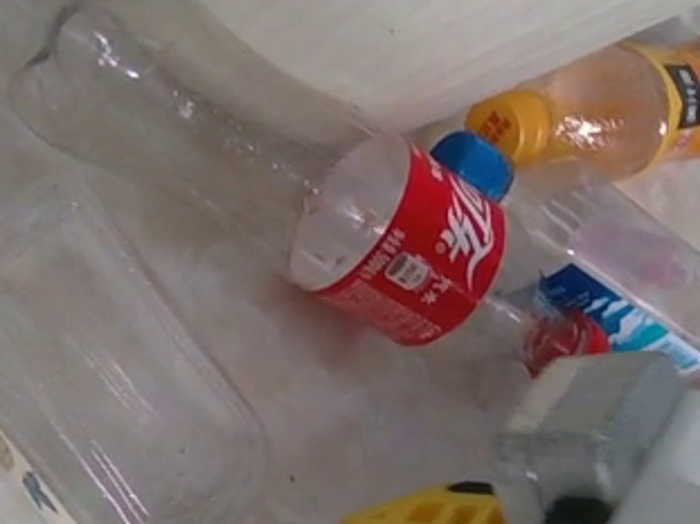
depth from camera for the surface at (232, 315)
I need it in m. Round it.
0.31 meters

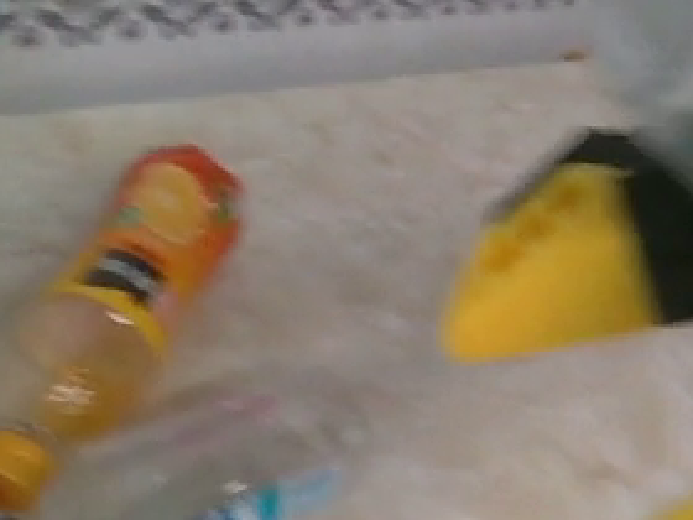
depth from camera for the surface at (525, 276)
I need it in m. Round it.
0.25 meters

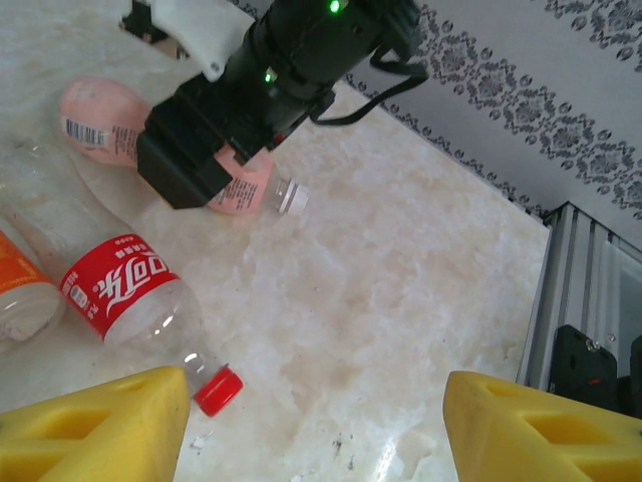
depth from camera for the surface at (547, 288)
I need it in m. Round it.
0.46 meters

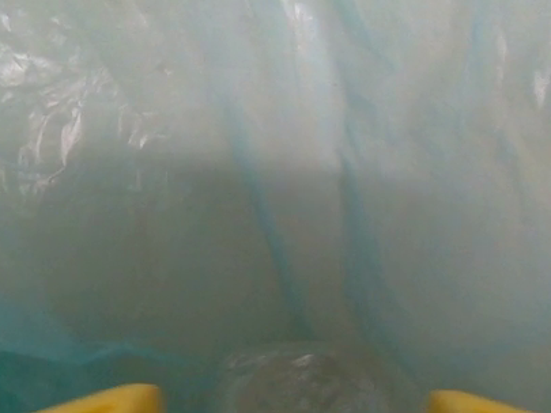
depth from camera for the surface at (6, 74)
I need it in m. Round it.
0.11 meters

